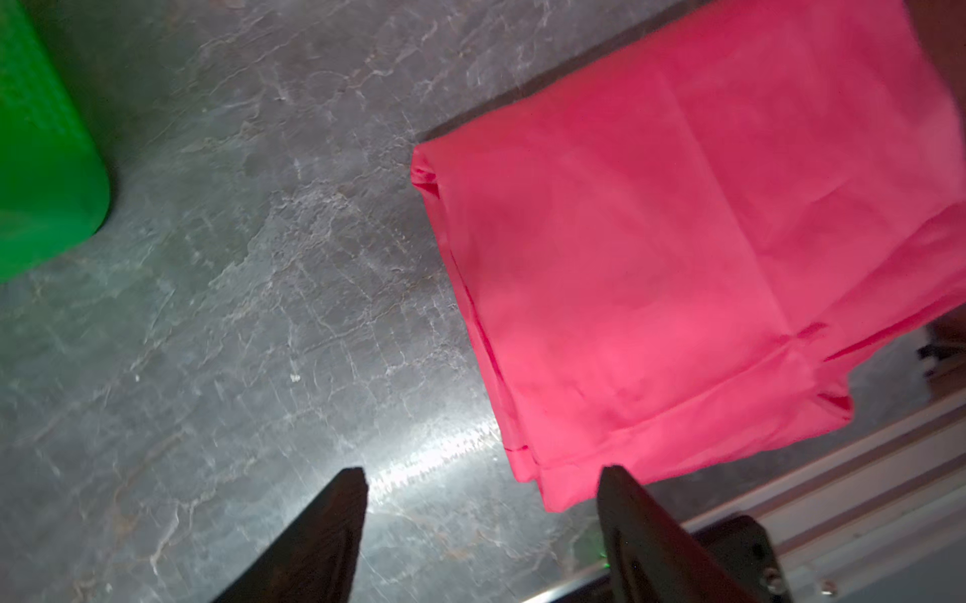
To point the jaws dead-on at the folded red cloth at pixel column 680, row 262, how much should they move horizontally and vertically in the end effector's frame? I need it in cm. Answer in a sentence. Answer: To line the gripper up with the folded red cloth, it should move 10.4 centimeters right and 2.5 centimeters up.
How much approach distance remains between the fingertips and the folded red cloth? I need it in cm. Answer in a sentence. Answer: Along the tool axis, the folded red cloth sits beyond the tool tip by 10.2 centimeters.
